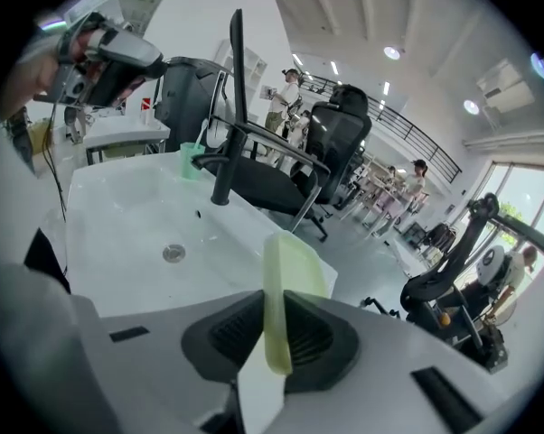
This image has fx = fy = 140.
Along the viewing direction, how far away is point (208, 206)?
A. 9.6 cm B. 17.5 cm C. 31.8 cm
C. 31.8 cm
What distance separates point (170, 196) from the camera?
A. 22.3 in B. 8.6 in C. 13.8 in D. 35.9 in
C. 13.8 in
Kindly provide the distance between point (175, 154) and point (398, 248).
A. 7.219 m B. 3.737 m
B. 3.737 m
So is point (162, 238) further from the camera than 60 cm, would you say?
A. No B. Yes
A. No
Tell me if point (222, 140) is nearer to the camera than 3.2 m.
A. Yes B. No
A. Yes
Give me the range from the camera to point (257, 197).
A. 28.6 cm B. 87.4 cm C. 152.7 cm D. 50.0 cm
D. 50.0 cm
